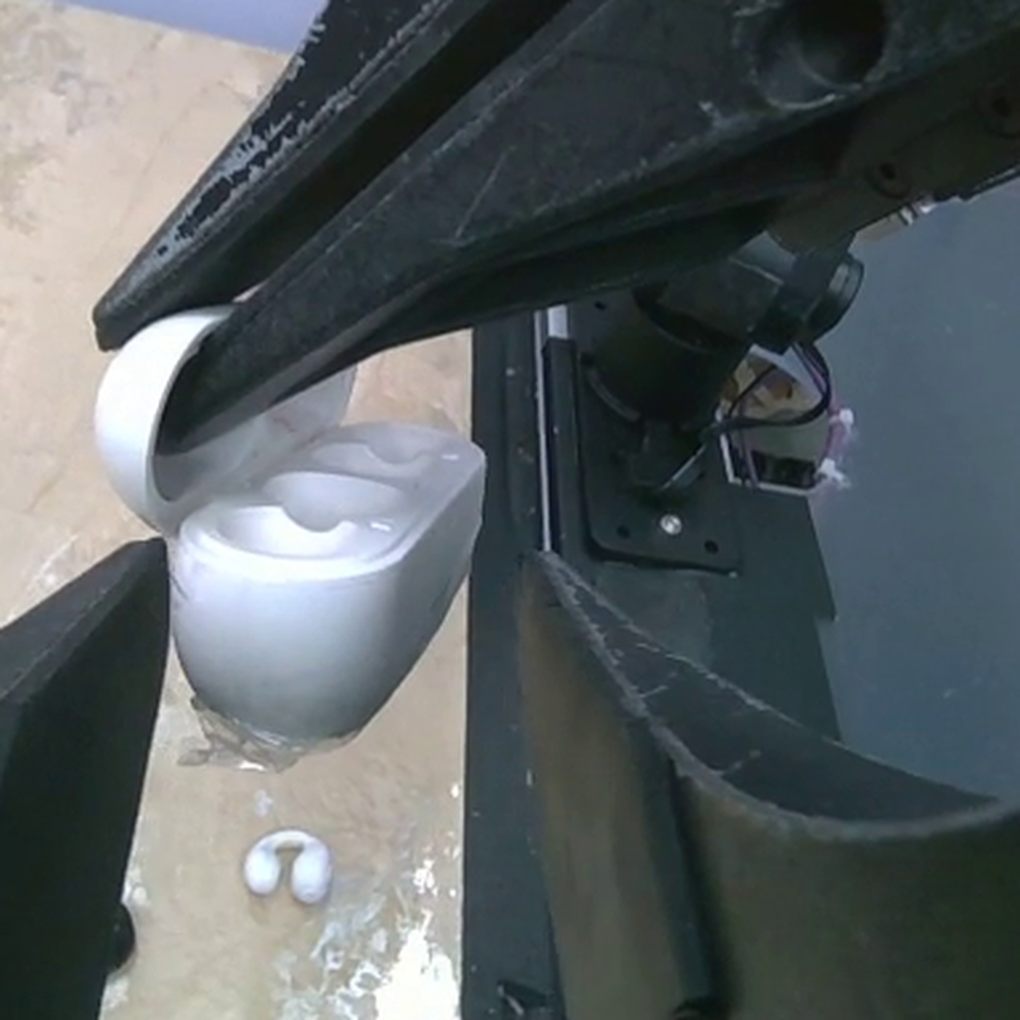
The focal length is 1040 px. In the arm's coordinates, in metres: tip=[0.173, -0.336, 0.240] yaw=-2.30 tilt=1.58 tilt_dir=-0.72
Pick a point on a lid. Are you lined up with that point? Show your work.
Lid: at (162, 486)
Going straight down, the gripper lands at: (338, 570)
Offset right in the image ~ -0.024 m
Offset up in the image ~ -0.016 m, after correcting for the viewing angle (in raw pixels, the point is above the landing spot)
Image right, in the arm's axes = (cos(yaw), sin(yaw)) = (cos(-2.30), sin(-2.30)) = (-0.666, -0.746)
Image up, in the arm's axes = (-sin(yaw), cos(yaw)) = (0.746, -0.666)
Move = offset right * image right + offset up * image up = -0.024 * (-0.666, -0.746) + (-0.016) * (0.746, -0.666) = (0.004, 0.029) m
Target = tip + move = (0.173, -0.336) + (0.004, 0.029) = (0.177, -0.307) m
Distance to move = sqrt(0.004**2 + 0.029**2) = 0.029 m
Lined up (within 0.02 m)? 0.029 >= 0.02, so no
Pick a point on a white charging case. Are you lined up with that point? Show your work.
White charging case: at (321, 536)
Going straight down, the gripper lands at: (338, 570)
Offset right in the image ~ -0.006 m
Offset up in the image ~ -0.020 m, after correcting for the viewing angle (in raw pixels, the point is above the landing spot)
Image right, in the arm's axes = (cos(yaw), sin(yaw)) = (cos(-2.30), sin(-2.30)) = (-0.666, -0.746)
Image up, in the arm's axes = (-sin(yaw), cos(yaw)) = (0.746, -0.666)
Move = offset right * image right + offset up * image up = -0.006 * (-0.666, -0.746) + (-0.020) * (0.746, -0.666) = (-0.011, 0.018) m
Target = tip + move = (0.173, -0.336) + (-0.011, 0.018) = (0.162, -0.318) m
Distance to move = sqrt((-0.011)**2 + 0.018**2) = 0.021 m
Lined up (within 0.02 m)? 0.021 >= 0.02, so no
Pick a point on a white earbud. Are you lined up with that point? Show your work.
White earbud: at (311, 875)
Going straight down, the gripper lands at: (338, 570)
Offset right in the image ~ 0.023 m, after correcting for the viewing angle (in raw pixels, the point is left of the landing spot)
Offset up in the image ~ 0.027 m, after correcting for the viewing angle (in raw pixels, the point is below the landing spot)
Image right, in the arm's axes = (cos(yaw), sin(yaw)) = (cos(-2.30), sin(-2.30)) = (-0.666, -0.746)
Image up, in the arm's axes = (-sin(yaw), cos(yaw)) = (0.746, -0.666)
Move = offset right * image right + offset up * image up = 0.023 * (-0.666, -0.746) + 0.027 * (0.746, -0.666) = (0.005, -0.035) m
Target = tip + move = (0.173, -0.336) + (0.005, -0.035) = (0.178, -0.371) m
Distance to move = sqrt(0.005**2 + (-0.035)**2) = 0.035 m
Lined up (within 0.02 m)? 0.035 >= 0.02, so no
